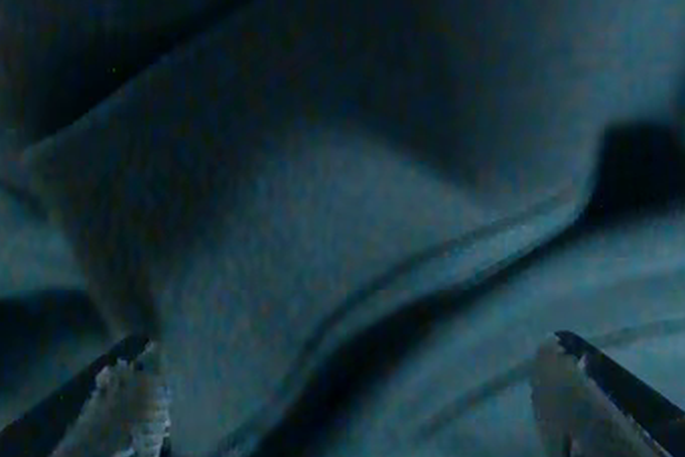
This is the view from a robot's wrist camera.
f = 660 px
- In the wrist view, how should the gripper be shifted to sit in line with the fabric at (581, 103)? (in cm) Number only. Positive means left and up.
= (-4.9, 1.8)
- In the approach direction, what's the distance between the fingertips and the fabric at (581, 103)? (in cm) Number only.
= 5.6
